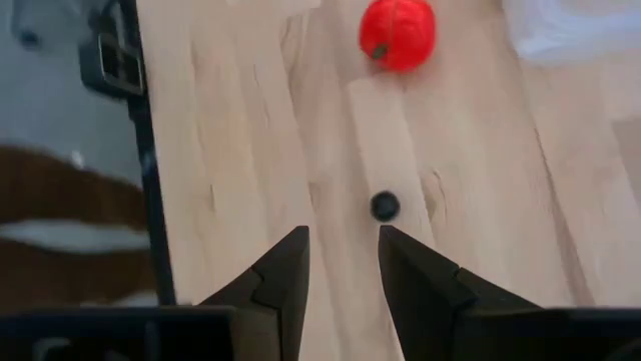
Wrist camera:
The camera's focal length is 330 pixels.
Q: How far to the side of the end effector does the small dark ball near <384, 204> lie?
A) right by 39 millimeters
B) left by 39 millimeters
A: A) right by 39 millimeters
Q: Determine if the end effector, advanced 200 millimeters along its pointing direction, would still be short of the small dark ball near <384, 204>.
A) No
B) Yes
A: A) No
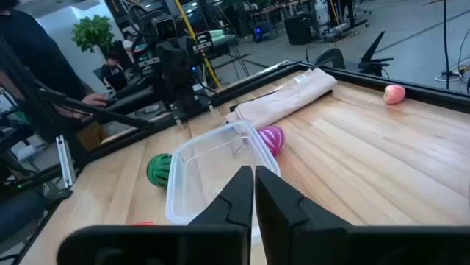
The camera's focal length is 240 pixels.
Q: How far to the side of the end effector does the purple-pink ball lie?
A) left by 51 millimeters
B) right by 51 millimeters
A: B) right by 51 millimeters
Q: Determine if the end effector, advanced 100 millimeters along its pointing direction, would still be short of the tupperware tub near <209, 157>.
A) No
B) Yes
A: B) Yes
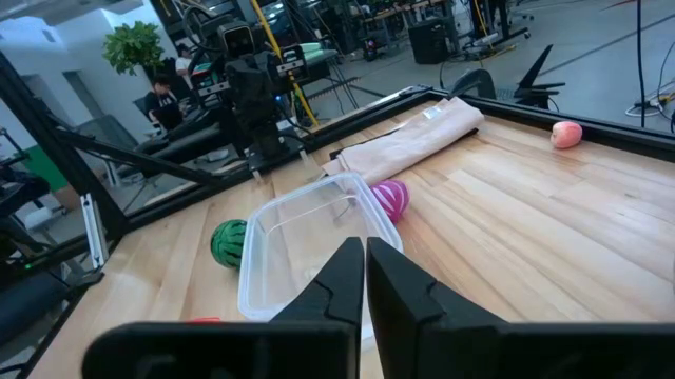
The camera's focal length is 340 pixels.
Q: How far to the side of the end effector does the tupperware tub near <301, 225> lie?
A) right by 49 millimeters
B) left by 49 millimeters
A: B) left by 49 millimeters
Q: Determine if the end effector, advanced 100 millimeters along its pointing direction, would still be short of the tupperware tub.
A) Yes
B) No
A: A) Yes
